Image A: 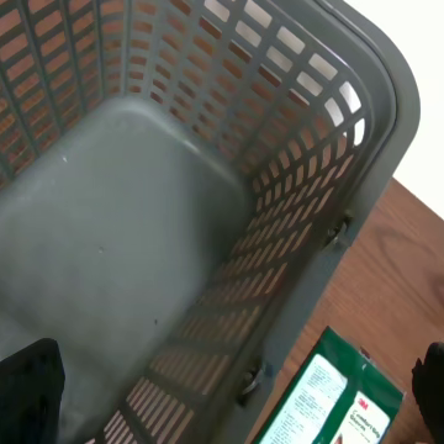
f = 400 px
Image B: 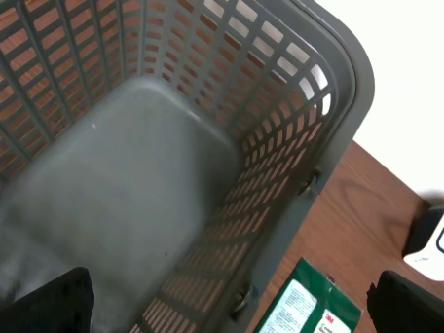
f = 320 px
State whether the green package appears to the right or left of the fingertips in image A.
right
